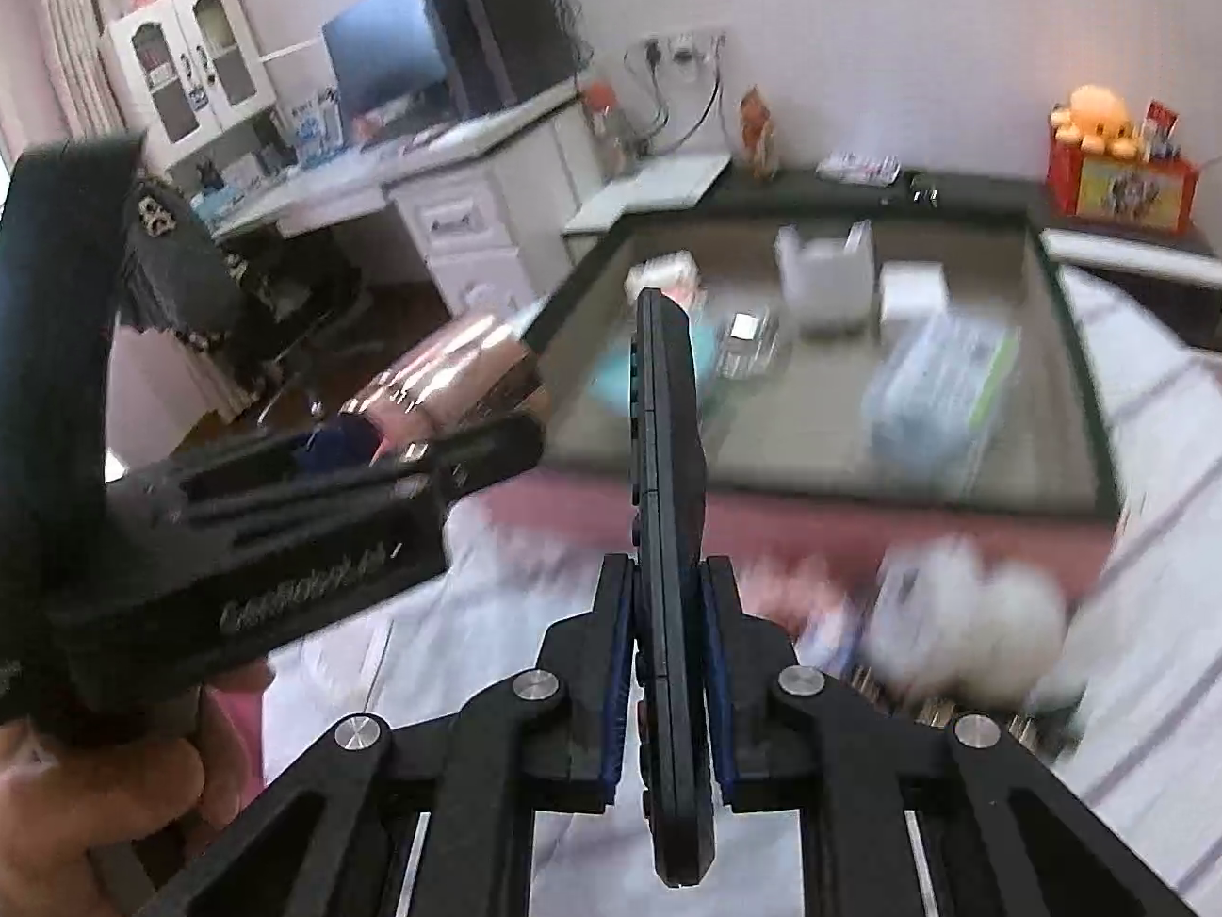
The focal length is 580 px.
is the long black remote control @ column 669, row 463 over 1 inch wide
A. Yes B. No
B
